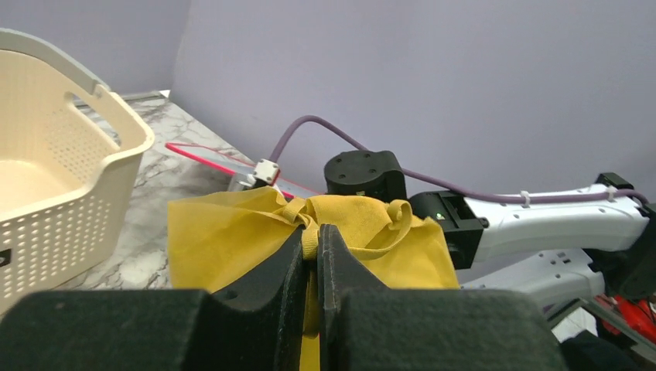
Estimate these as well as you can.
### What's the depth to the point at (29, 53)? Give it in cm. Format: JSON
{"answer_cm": 42.3}

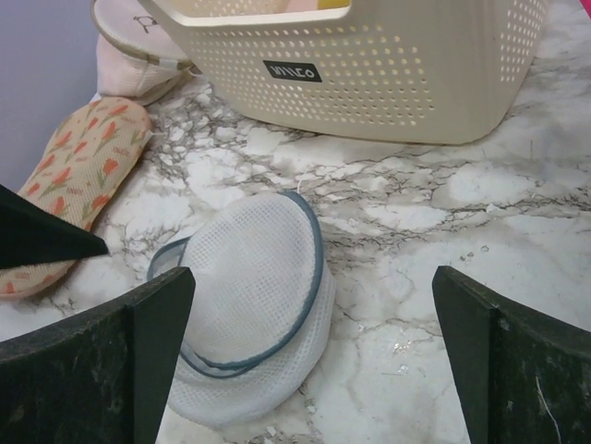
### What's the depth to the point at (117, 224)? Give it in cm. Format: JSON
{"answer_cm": 54.8}

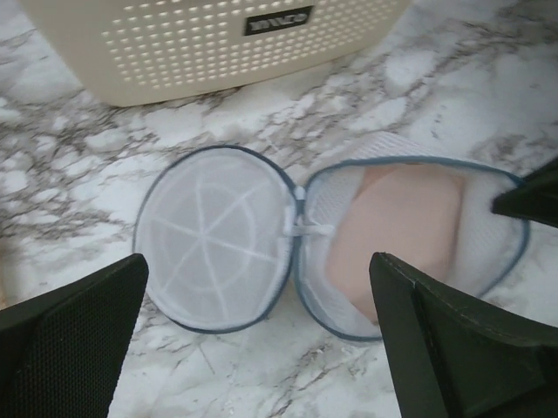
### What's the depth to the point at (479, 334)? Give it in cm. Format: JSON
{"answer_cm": 7.2}

